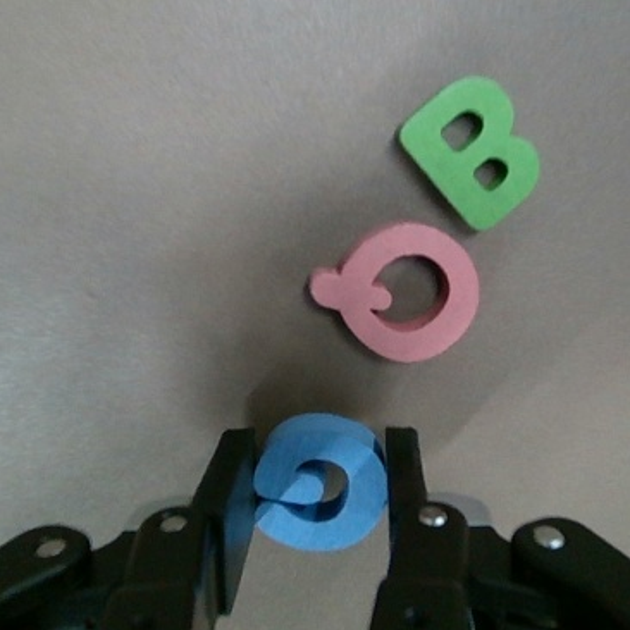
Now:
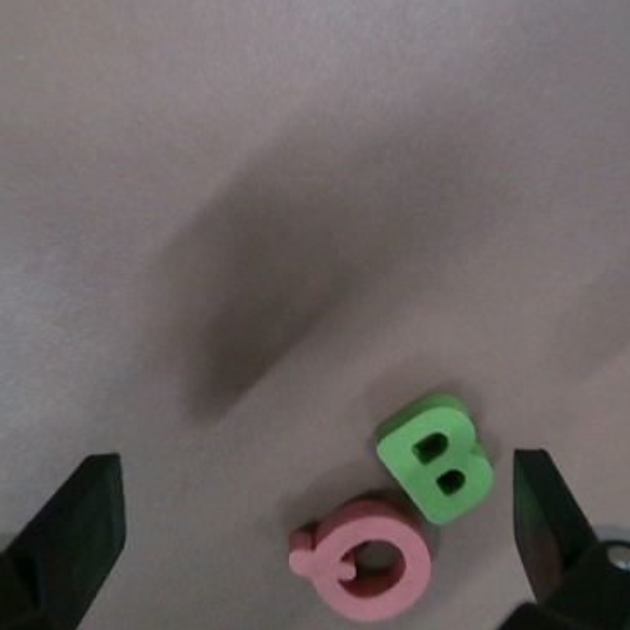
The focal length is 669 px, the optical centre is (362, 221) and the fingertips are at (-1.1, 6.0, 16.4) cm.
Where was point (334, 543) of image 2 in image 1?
[363, 262]
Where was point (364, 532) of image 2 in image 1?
[396, 246]
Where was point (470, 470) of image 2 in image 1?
[513, 157]
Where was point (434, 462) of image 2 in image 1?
[469, 148]
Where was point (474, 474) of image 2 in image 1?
[517, 162]
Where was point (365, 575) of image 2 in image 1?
[403, 313]
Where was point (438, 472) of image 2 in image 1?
[474, 162]
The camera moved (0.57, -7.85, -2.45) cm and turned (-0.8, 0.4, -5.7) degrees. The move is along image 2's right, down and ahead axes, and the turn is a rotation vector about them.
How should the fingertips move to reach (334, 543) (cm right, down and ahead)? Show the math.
In image 1: (363, 262)
Lens distortion: small
Corrected for the turn = (363, 262) rotated by (0.8, -0.4, 5.7) degrees = (355, 252)
Disparity in y = 252 - 543 = -291 px
Pixels from centre = 252 - 221 = 31 px
Depth = (focal length * move down - pixels from centre * move ahead) / disparity = (669 * (-7.85) - 31 * (-2.45)) / (-291) = (-5251.65 - (-75.95)) / (-291) = -5175.7 / (-291) = 17.8 cm
Right of the camera = (x - centre x) * depth / focal length = (334 - 362) * 17.8 / 669 = -0.7 cm
Down from the camera = (y - centre y) * depth / focal length = (543 - 221) * 17.8 / 669 = 8.6 cm
Offset = (right, down, depth) - fingertips = (-0.7, 8.6, 17.8) - (-1.1, 6.0, 16.4) = (0.4, 2.6, 1.4) cm
Between the fingers? no
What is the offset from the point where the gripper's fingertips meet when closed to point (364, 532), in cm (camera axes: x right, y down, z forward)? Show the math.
In image 1: (396, 246)
Lens distortion: small
Corrected for the turn = (396, 246) rotated by (0.8, -0.4, 5.7) degrees = (389, 240)
Disparity in y = 240 - 532 = -292 px
Pixels from centre = 240 - 221 = 19 px
Depth = (focal length * move down - pixels from centre * move ahead) / disparity = (669 * (-7.85) - 19 * (-2.45)) / (-292) = (-5251.65 - (-46.55)) / (-292) = -5205.1 / (-292) = 17.8 cm
Right of the camera = (x - centre x) * depth / focal length = (364 - 362) * 17.8 / 669 = 0.1 cm
Down from the camera = (y - centre y) * depth / focal length = (532 - 221) * 17.8 / 669 = 8.3 cm
Offset = (right, down, depth) - fingertips = (0.1, 8.3, 17.8) - (-1.1, 6.0, 16.4) = (1.2, 2.3, 1.4) cm
Between the fingers? no
